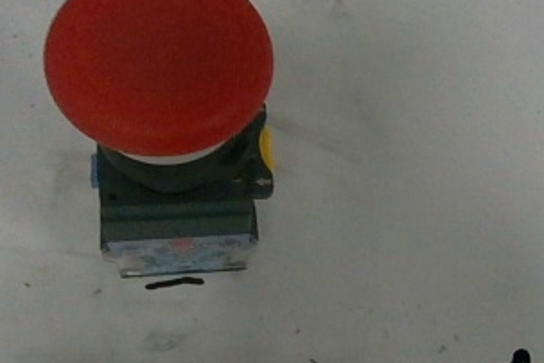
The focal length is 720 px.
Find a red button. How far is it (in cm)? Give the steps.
Location: (158, 53)
Edge pixels: (45, 60), (272, 60)
Span in pixels = 272 - 45 = 227 px
True span ≈ 3.7 cm
Depth = focal length · true span / span in pixels = 720 · 3.7 / 227 = 11.7 cm
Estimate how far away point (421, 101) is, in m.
0.21
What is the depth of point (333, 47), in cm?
21.6
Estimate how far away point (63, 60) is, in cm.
11.6
